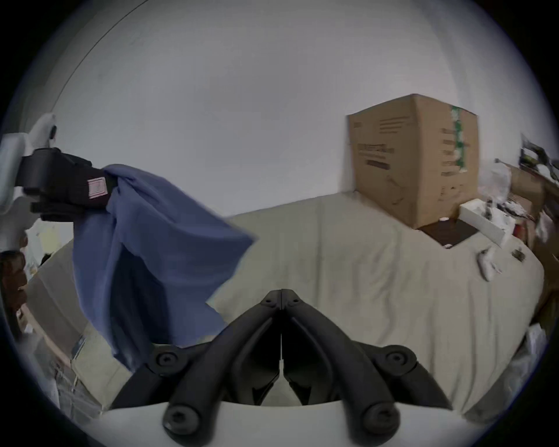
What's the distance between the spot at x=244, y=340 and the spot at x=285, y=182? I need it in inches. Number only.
40.0
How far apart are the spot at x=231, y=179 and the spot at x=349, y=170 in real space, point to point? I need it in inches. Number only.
30.6
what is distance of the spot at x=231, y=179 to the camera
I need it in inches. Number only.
39.5
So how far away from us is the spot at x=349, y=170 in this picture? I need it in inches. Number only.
39.5
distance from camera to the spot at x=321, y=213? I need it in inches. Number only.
31.9
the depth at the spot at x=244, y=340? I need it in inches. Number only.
2.4
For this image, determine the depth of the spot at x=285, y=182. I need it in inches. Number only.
40.3
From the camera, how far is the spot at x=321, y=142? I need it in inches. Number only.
36.3
